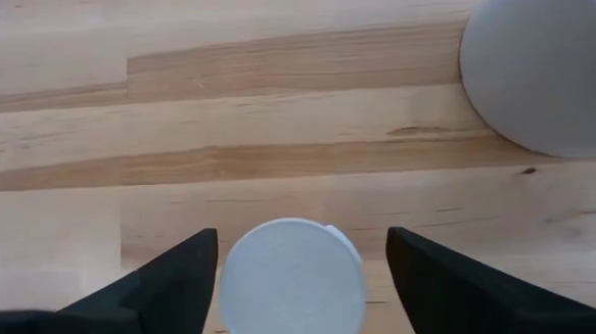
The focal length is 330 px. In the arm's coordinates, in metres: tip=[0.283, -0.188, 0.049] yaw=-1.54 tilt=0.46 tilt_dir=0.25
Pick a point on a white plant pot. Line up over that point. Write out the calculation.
White plant pot: at (540, 72)
Spot straight below the gripper: (307, 238)
Gap right in the image ≈ 0.126 m
Gap up in the image ≈ 0.085 m
Image right, in the arm's axes = (cos(yaw), sin(yaw)) = (cos(-1.54), sin(-1.54)) = (0.031, -1.000)
Image up, in the arm's axes = (-sin(yaw), cos(yaw)) = (1.000, 0.031)
Move = gap right · image right + gap up · image up = 0.126 · (0.031, -1.000) + 0.085 · (1.000, 0.031) = (0.089, -0.123) m
New position = tip + move = (0.283, -0.188) + (0.089, -0.123) = (0.372, -0.311) m
Length of the move = √(0.089² + (-0.123)²) = 0.152 m
Lined up before the move (within 0.02 m)? 0.152 ≥ 0.02, so no
